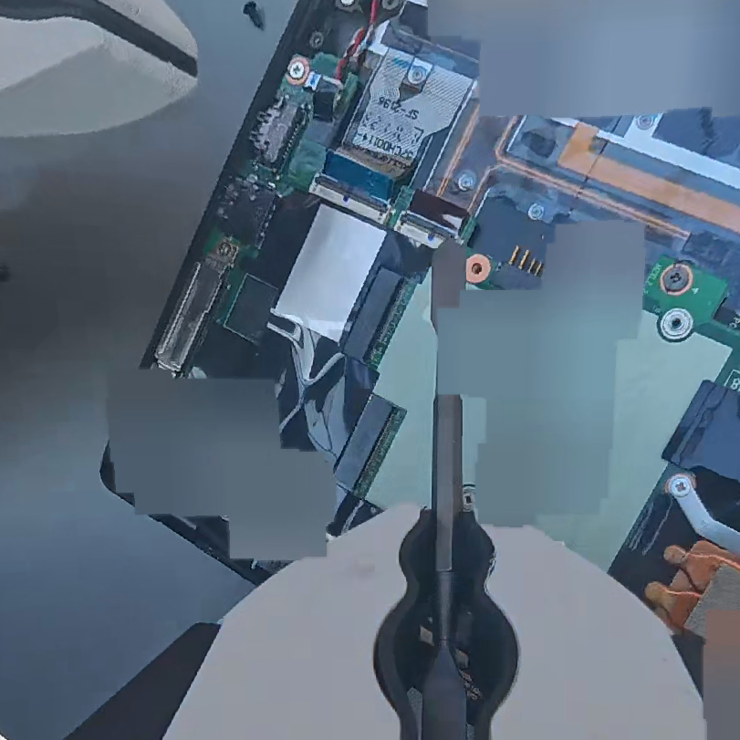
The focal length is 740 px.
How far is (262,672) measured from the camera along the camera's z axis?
0.082m

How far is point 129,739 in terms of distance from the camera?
0.242ft

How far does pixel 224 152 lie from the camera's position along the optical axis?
22.9 centimetres

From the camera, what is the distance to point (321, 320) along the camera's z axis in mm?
192

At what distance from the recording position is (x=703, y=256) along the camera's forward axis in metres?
0.160

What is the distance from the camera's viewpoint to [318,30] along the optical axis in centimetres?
21.2

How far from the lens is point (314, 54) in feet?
0.694
